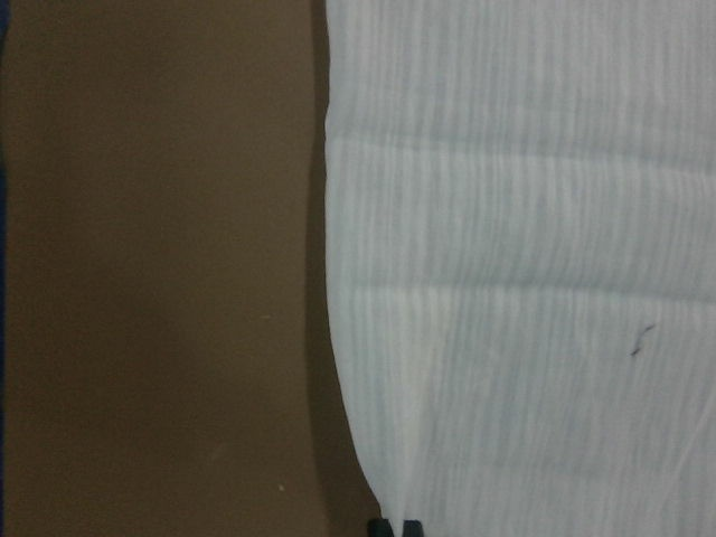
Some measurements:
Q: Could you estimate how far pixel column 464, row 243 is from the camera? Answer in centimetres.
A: Roughly 16.0 centimetres
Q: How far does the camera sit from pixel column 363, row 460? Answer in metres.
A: Roughly 0.157 metres
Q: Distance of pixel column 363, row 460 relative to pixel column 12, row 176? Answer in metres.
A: Roughly 0.131 metres
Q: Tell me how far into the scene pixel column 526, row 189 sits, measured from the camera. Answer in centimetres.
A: Roughly 16.2 centimetres
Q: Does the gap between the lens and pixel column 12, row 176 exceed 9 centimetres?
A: Yes
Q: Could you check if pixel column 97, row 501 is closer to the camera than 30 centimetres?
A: Yes
